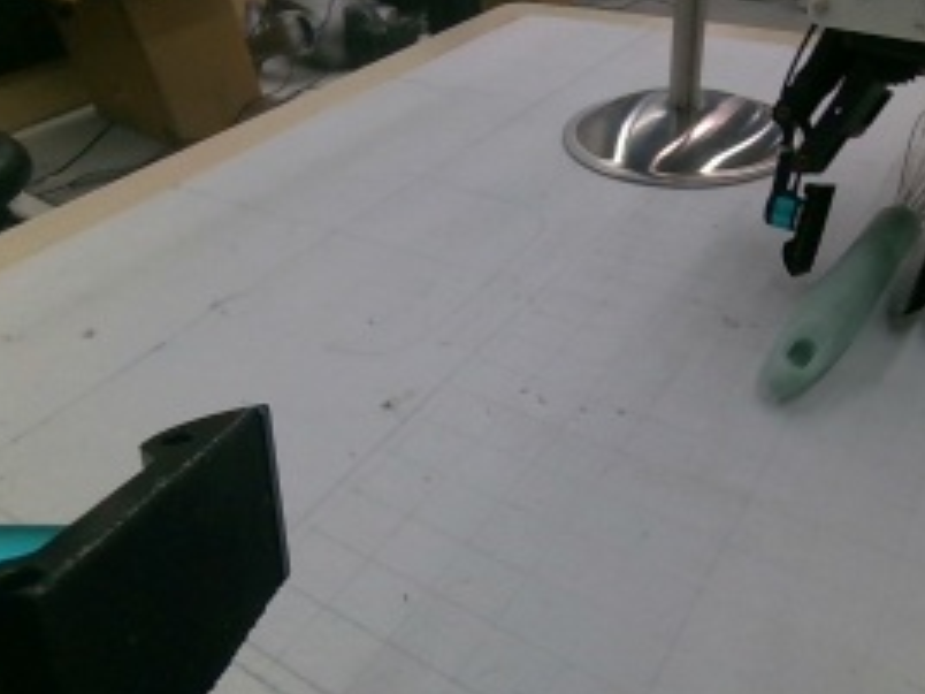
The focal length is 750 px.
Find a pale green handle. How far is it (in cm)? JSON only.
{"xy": [816, 336], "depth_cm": 28.3}
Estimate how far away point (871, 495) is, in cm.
24.9
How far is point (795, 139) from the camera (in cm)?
32.9
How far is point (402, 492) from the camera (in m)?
0.26
